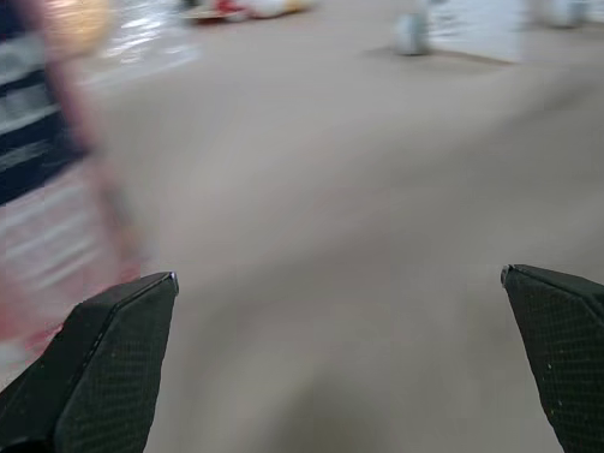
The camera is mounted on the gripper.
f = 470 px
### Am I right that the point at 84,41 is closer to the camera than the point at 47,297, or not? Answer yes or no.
No

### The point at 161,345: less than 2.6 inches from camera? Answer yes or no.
No

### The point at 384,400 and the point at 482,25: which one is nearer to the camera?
The point at 384,400

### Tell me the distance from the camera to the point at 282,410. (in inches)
Around 4.6 inches

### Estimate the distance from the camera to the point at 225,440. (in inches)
Around 4.2 inches

